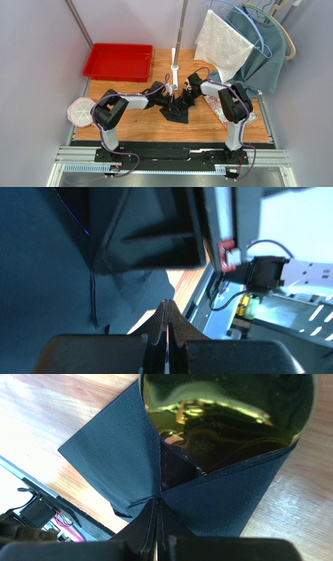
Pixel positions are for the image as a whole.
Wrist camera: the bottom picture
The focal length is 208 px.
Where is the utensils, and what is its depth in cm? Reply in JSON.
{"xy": [224, 412], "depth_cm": 6.9}
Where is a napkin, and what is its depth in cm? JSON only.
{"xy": [113, 456], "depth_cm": 14.5}
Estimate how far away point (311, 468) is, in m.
0.068
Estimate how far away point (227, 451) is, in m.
0.081
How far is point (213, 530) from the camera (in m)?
0.130
